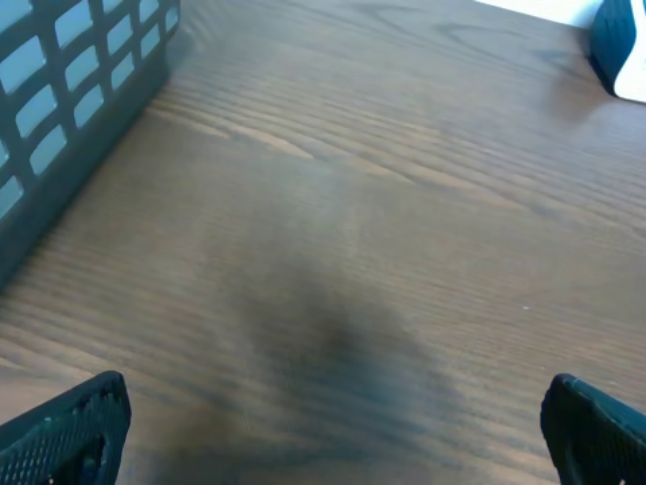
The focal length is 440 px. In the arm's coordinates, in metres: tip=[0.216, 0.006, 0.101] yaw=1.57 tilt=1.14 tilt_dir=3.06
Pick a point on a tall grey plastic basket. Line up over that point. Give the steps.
Tall grey plastic basket: pixel (31, 74)
Spot straight below the gripper: below the image
Offset right in the image ≈ -0.118 m
Offset up in the image ≈ 0.126 m
Image right, in the arm's axes = (cos(yaw), sin(yaw)) = (cos(1.57), sin(1.57)) = (0.001, 1.000)
Image up, in the arm's axes = (-sin(yaw), cos(yaw)) = (-1.000, 0.001)
Move = offset right · image right + offset up · image up = -0.118 · (0.001, 1.000) + 0.126 · (-1.000, 0.001) = (-0.126, -0.118) m
Goal = tip + move = (0.216, 0.006) + (-0.126, -0.118) = (0.090, -0.112) m
Length of the move = √((-0.126)² + (-0.118)²) = 0.173 m
Lined up before the move (within 0.02 m)? 0.173 ≥ 0.02, so no
